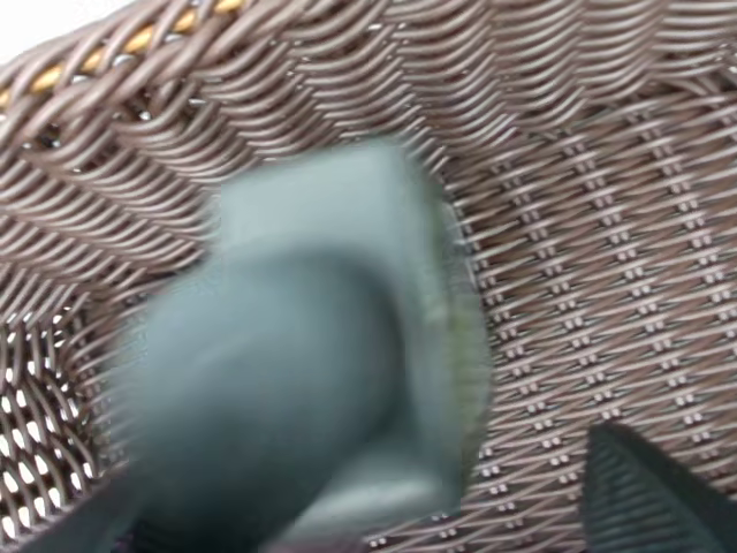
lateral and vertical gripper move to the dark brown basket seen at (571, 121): Right: 5.7 centimetres and up: 3.7 centimetres.
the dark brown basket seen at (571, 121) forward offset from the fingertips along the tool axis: 11.2 centimetres.
